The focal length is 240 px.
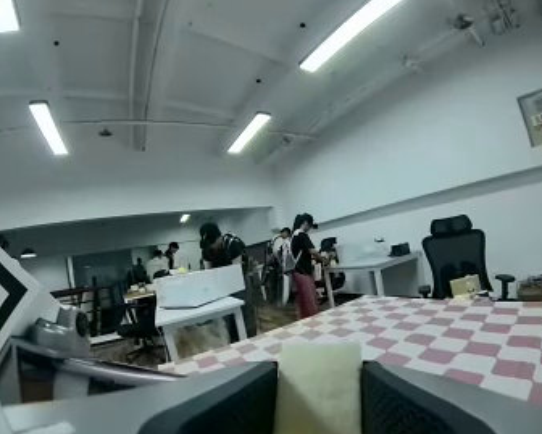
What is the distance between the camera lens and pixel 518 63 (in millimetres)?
1524

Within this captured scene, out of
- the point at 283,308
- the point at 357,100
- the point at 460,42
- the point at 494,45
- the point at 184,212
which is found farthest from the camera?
the point at 184,212

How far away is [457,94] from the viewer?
218.0 cm

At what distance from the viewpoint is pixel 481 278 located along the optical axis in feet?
4.447

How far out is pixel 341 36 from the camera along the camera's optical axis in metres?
1.847

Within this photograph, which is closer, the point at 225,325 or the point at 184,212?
the point at 225,325

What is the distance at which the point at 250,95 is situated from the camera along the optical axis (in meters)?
3.671

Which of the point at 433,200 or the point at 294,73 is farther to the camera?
the point at 294,73

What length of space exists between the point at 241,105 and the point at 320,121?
129.5 centimetres

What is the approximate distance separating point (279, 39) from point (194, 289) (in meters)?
2.721

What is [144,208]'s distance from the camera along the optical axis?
4.479 meters

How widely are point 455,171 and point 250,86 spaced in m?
2.980

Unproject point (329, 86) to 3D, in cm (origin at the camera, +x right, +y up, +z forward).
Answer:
(78.4, 191.4, 331.3)

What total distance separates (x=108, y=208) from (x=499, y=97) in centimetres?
586.3

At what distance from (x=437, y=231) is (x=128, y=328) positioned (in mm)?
3509

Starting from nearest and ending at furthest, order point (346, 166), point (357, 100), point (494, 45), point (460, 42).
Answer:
point (494, 45) → point (460, 42) → point (357, 100) → point (346, 166)

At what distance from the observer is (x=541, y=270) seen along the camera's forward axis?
4.891 feet

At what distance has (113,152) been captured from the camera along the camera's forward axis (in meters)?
4.339

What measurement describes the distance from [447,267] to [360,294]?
7.939 feet

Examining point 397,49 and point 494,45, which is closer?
point 494,45

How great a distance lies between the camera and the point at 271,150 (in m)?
5.082

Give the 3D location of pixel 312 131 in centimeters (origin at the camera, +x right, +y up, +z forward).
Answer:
(68.2, 151.3, 419.5)

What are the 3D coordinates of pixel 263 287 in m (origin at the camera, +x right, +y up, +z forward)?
(-0.203, -1.654, 5.628)
